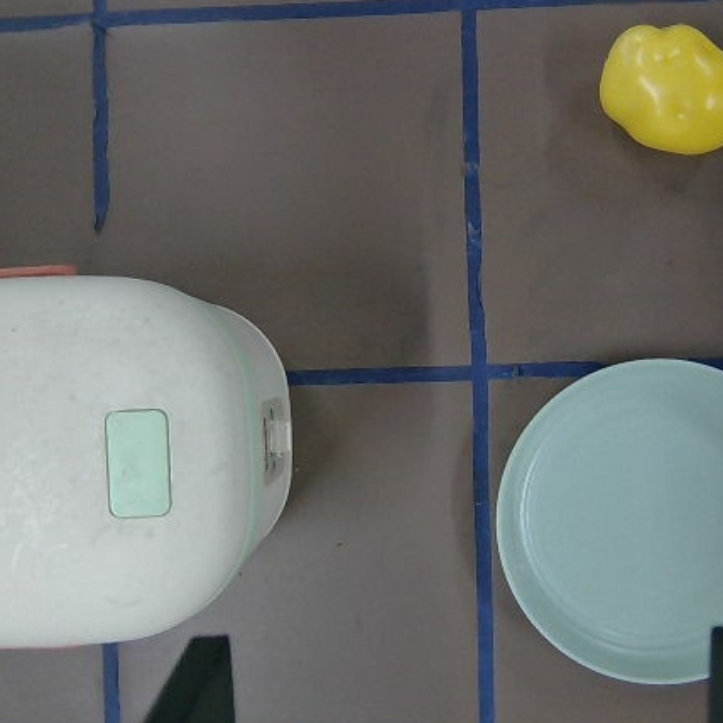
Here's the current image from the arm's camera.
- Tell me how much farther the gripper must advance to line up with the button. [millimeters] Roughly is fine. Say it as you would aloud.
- one hundred sixty-nine millimetres
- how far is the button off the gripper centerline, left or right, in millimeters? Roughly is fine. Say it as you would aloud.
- left: one hundred twenty-four millimetres
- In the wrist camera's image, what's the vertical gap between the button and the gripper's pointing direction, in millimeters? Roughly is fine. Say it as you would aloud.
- up: four millimetres
